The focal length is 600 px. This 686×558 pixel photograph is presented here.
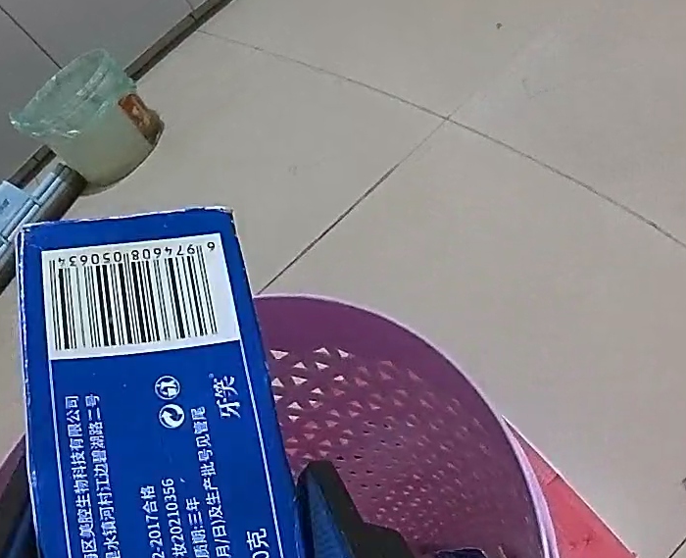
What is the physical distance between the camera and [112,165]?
1179 mm

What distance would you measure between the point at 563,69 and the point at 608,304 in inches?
16.38

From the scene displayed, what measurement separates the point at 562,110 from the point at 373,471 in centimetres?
68.7

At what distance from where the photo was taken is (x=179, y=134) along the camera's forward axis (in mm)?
1208

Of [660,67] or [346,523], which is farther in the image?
[660,67]

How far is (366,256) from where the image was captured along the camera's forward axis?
2.613 feet

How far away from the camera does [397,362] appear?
19.5 cm

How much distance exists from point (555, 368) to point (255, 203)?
55.6cm

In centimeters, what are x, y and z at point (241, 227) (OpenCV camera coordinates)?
(-15.8, -8.2, 93.8)

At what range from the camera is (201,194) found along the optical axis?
1.04 metres

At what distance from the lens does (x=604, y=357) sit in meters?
0.58

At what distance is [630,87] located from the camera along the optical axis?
2.522 feet

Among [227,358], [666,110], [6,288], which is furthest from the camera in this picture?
[6,288]

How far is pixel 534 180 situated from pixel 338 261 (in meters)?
0.29

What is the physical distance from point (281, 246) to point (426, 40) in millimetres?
487

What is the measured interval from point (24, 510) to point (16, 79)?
1.52 meters

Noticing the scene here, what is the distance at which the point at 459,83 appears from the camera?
0.93 m

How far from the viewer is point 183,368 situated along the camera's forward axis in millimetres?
108

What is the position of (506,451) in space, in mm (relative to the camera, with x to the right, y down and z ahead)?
(44, 43, 148)

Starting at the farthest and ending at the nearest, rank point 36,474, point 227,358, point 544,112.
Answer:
point 544,112 > point 227,358 > point 36,474

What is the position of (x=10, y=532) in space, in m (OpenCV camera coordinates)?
(-0.052, 0.041, 0.080)

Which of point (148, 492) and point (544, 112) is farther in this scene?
point (544, 112)
